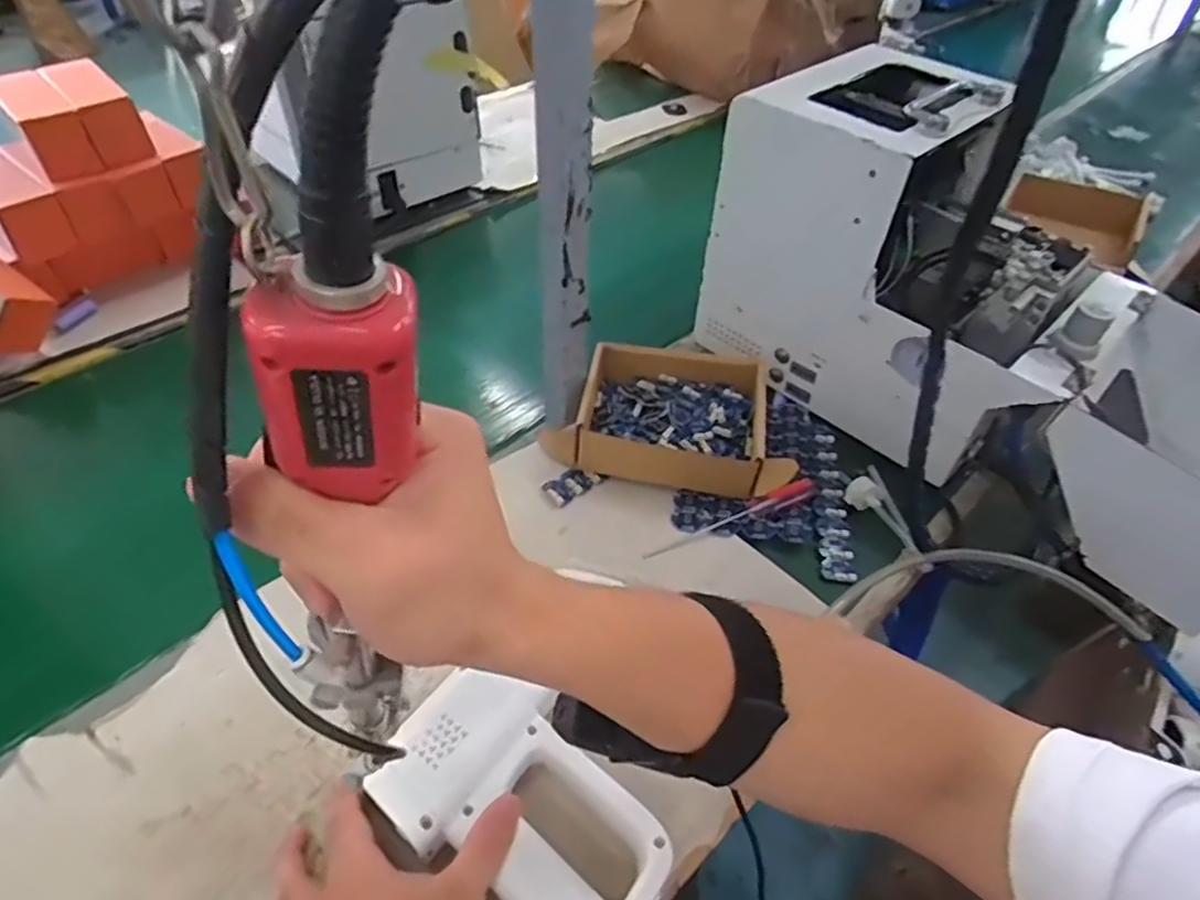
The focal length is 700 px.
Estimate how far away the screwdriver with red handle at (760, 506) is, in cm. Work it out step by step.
Endpoints: (644, 558), (813, 483)
True size: about 16.3 cm
Size in pixels = sqrt((813 - 644)^2 + (558 - 483)^2) = 185 px
Distance from the camera = focal length * true size / size in pixels = 700 * 16.3 / 185 = 61.7 cm
